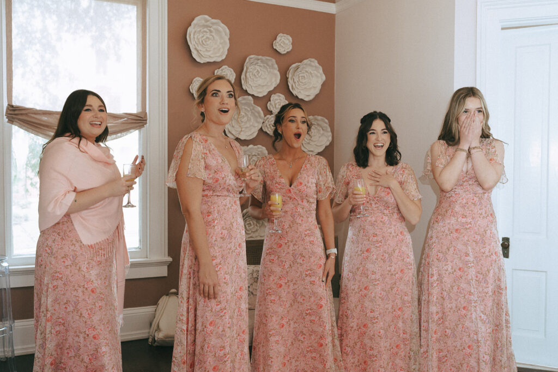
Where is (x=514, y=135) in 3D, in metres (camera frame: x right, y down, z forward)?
(1.74, -0.37, 3.47)

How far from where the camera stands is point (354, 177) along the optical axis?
9.84ft

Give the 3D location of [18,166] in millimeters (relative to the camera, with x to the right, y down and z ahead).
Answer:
(-2084, -159, 3746)

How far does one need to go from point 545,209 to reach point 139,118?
3.28 metres

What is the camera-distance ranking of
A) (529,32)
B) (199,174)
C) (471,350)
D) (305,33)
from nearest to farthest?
(199,174)
(471,350)
(529,32)
(305,33)

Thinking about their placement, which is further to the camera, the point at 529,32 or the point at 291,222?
the point at 529,32

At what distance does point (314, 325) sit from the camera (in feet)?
8.96

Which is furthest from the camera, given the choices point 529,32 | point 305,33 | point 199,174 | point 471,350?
point 305,33

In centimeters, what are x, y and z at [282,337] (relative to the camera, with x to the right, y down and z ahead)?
(2, 89, 275)

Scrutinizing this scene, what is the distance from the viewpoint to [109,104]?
4.02 m

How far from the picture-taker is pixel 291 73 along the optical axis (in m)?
4.59

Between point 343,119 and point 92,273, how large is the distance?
3149mm

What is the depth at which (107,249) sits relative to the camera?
243 cm

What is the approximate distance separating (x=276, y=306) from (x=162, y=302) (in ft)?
5.19

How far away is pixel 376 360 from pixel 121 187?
1748 millimetres

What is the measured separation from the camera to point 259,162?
9.77 ft

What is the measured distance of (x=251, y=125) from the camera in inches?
174

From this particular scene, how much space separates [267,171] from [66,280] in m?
1.27

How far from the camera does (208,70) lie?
14.0 feet

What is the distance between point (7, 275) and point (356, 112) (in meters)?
3.24

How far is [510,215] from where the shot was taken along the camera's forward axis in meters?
3.48

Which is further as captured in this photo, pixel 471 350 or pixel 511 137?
pixel 511 137
